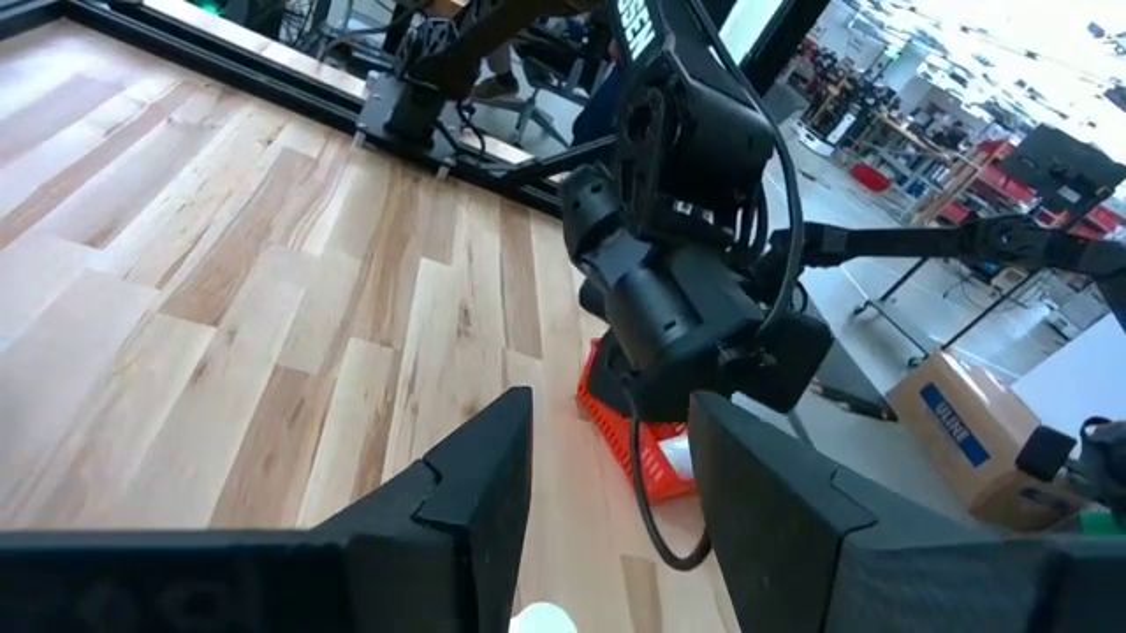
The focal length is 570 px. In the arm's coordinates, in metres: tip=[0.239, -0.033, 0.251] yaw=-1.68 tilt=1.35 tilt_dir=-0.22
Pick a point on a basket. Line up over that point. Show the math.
Basket: pixel (665, 486)
Going straight down, the gripper lands: below the picture
Offset right in the picture ≈ 0.191 m
Offset up in the picture ≈ 0.227 m
Picture right, in the arm's axes = (cos(yaw), sin(yaw)) = (cos(-1.68), sin(-1.68)) = (-0.109, -0.994)
Picture up, in the arm's axes = (-sin(yaw), cos(yaw)) = (0.994, -0.109)
Move = offset right × picture right + offset up × picture up = 0.191 × (-0.109, -0.994) + 0.227 × (0.994, -0.109) = (0.205, -0.215) m
Target = tip + move = (0.239, -0.033) + (0.205, -0.215) = (0.444, -0.248) m
Distance to move = √(0.205² + (-0.215)²) = 0.297 m
Already lined up (within 0.02 m)? 0.297 ≥ 0.02, so no
